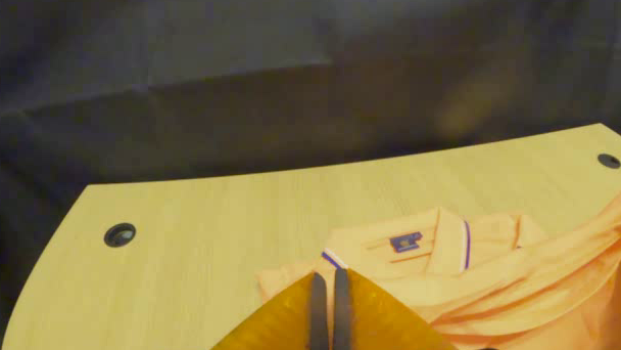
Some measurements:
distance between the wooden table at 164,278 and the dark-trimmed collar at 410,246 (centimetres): 30.7
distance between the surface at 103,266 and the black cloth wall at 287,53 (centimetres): 44.6
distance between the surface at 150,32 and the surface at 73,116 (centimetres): 25.0
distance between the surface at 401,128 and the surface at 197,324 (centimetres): 46.9
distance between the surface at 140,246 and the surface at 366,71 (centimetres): 45.4
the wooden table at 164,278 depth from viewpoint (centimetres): 36.9
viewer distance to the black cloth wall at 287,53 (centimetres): 45.2
